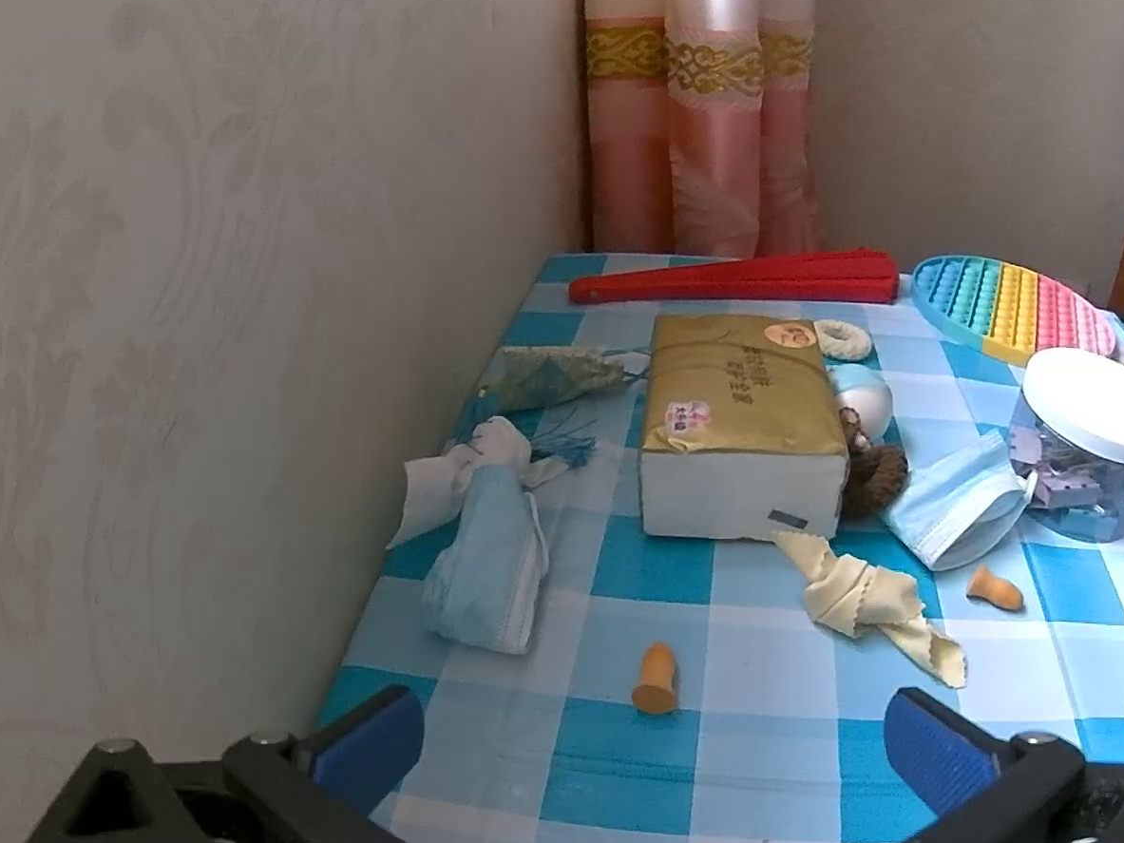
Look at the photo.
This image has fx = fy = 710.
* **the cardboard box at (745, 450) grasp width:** 0.093 m
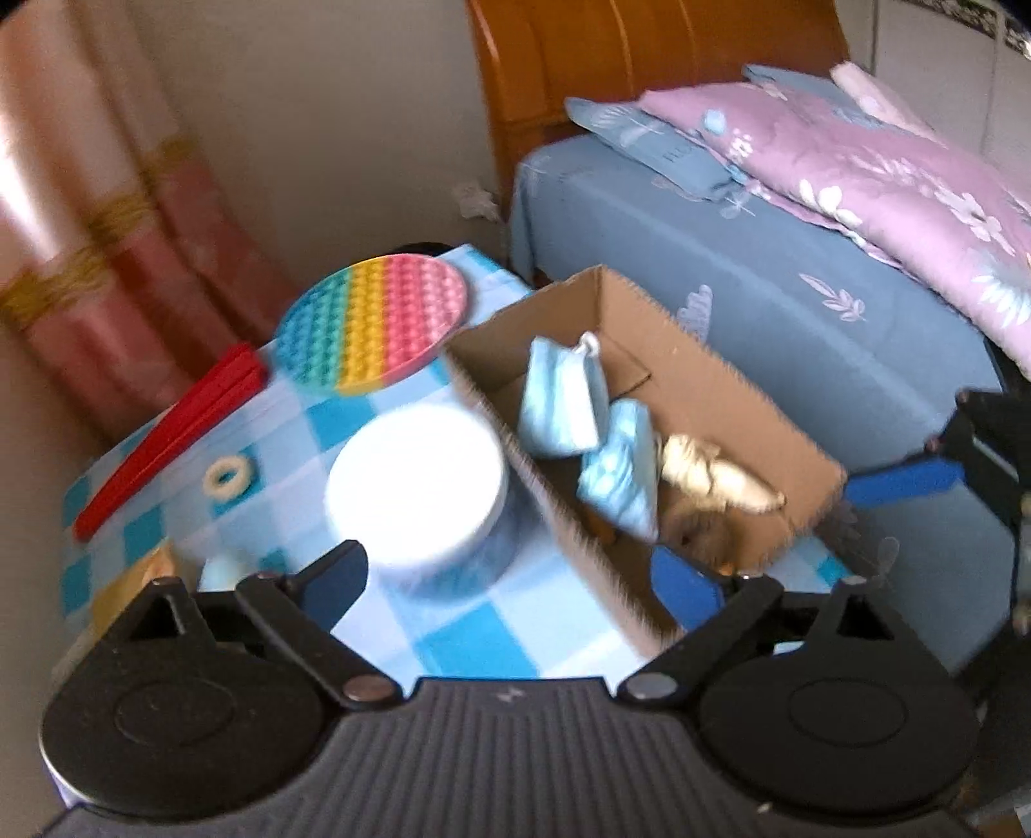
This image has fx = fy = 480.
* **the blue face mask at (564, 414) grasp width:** 0.055 m
